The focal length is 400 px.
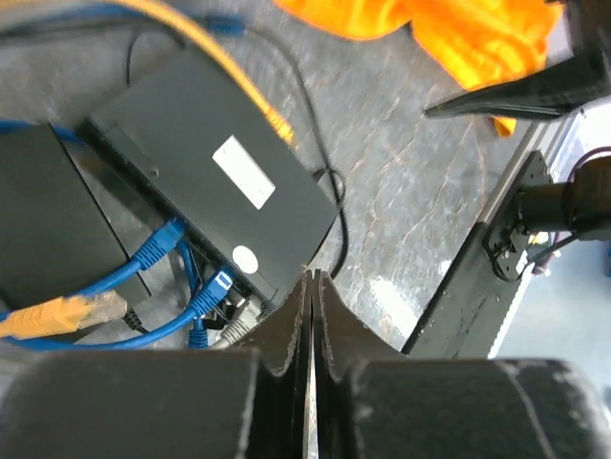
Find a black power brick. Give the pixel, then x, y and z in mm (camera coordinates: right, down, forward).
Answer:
(37, 229), at (-129, 0, 194)

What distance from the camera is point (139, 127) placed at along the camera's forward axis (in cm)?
22.2

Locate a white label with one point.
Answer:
(242, 171)

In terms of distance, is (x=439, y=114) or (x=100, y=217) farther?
(x=439, y=114)

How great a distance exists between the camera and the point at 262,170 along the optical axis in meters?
0.271

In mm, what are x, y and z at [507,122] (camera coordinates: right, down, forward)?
(255, -135, 492)

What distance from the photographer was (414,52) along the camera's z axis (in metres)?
0.423

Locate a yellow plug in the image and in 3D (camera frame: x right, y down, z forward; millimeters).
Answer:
(279,126), at (-19, -76, 294)

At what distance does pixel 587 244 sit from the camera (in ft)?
2.157

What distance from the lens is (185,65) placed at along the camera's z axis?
0.245 meters

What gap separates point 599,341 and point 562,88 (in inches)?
26.75

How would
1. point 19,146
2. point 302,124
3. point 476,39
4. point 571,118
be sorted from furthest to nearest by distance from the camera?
point 571,118 > point 476,39 > point 302,124 > point 19,146

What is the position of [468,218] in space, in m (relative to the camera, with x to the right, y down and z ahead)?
(0.193, -0.013, 0.467)

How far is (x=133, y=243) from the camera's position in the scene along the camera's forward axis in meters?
0.254

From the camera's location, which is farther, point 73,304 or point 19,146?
point 19,146

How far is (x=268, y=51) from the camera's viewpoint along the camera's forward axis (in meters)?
0.318

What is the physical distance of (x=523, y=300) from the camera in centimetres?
52.4

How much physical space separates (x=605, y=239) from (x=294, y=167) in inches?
14.85

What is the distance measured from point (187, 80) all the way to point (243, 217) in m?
0.090

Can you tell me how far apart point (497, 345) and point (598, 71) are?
400 millimetres
